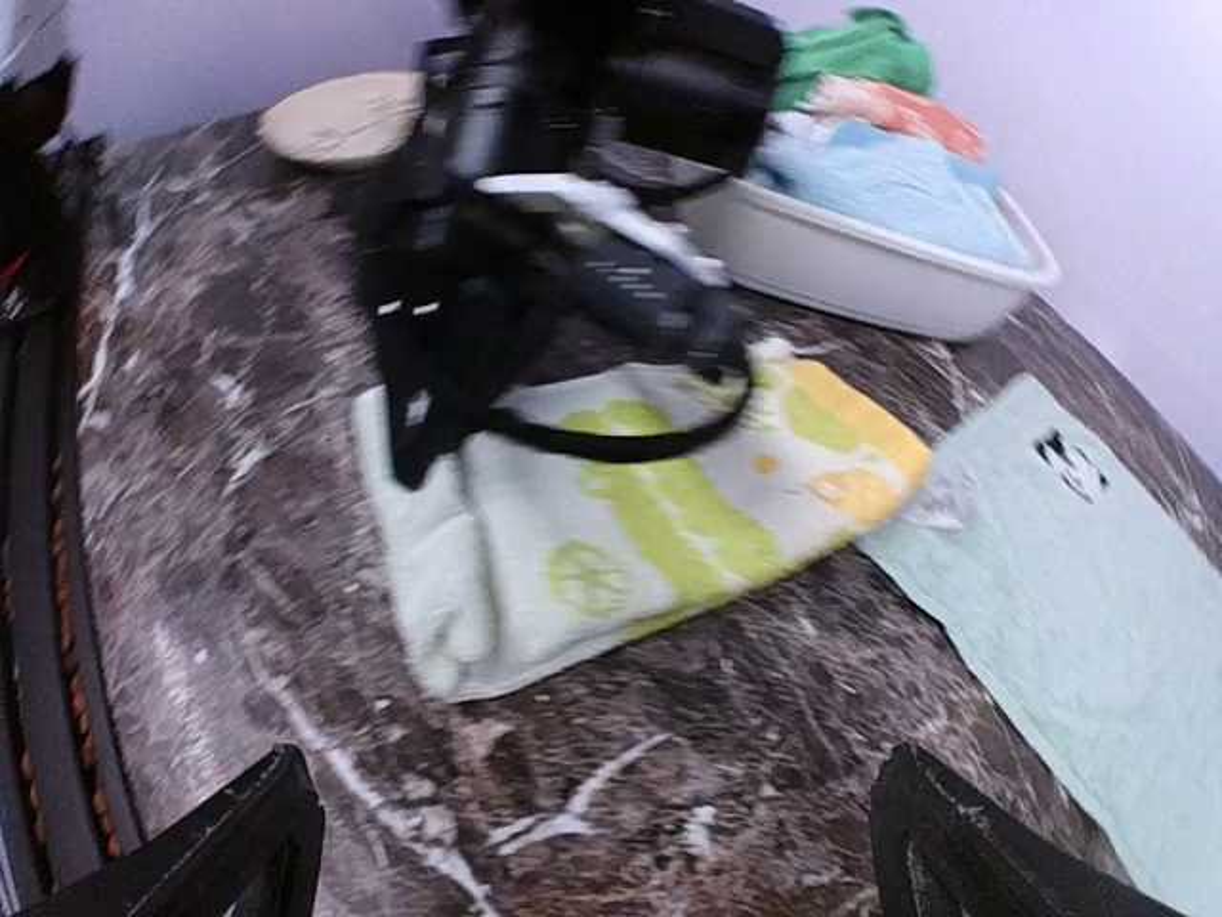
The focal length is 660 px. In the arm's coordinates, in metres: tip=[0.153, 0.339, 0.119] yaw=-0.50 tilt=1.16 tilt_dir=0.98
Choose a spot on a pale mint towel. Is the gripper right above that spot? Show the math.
Pale mint towel: at (1066, 587)
Spot straight below the gripper: (520, 857)
Gap right in the image ~ 0.270 m
Gap up in the image ~ 0.106 m
Image right, in the arm's axes = (cos(yaw), sin(yaw)) = (cos(-0.50), sin(-0.50)) = (0.878, -0.479)
Image up, in the arm's axes = (-sin(yaw), cos(yaw)) = (0.479, 0.878)
Move = gap right * image right + gap up * image up = 0.270 * (0.878, -0.479) + 0.106 * (0.479, 0.878) = (0.288, -0.036) m
Goal = tip + move = (0.153, 0.339) + (0.288, -0.036) = (0.441, 0.303) m
Distance to move = sqrt(0.288**2 + (-0.036)**2) = 0.290 m
Lined up (within 0.02 m)? 0.290 >= 0.02, so no
